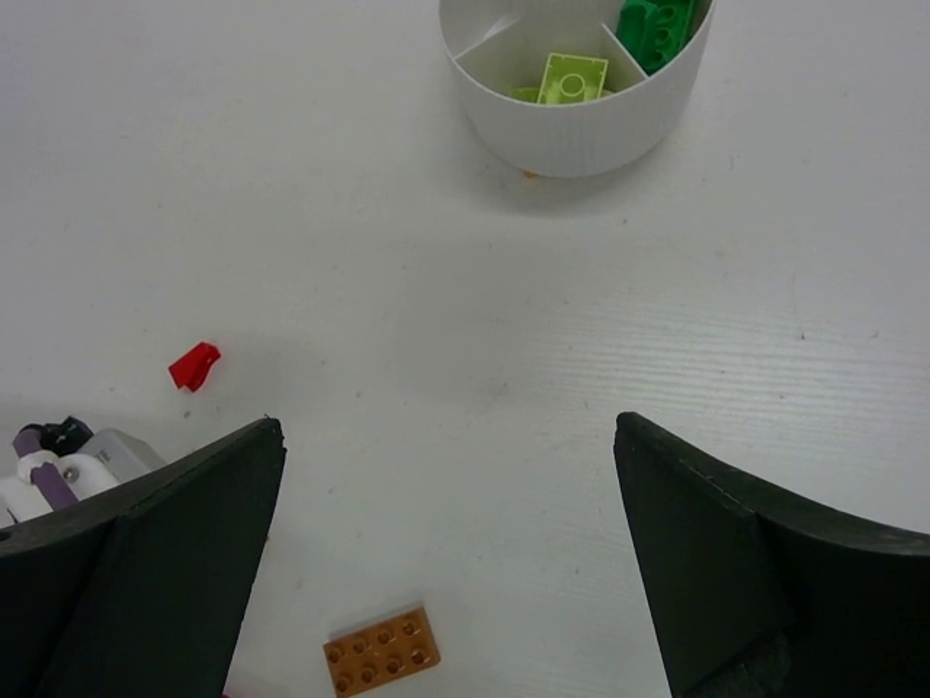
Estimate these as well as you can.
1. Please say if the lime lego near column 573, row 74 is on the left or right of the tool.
right
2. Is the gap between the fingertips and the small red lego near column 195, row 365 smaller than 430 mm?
yes
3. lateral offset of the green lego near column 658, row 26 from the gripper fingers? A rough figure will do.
114 mm right
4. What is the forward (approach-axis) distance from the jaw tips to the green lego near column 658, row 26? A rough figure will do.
265 mm
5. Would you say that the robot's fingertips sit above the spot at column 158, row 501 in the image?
yes
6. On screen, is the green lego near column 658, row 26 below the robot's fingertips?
no
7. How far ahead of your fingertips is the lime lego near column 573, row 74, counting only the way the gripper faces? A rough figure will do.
226 mm
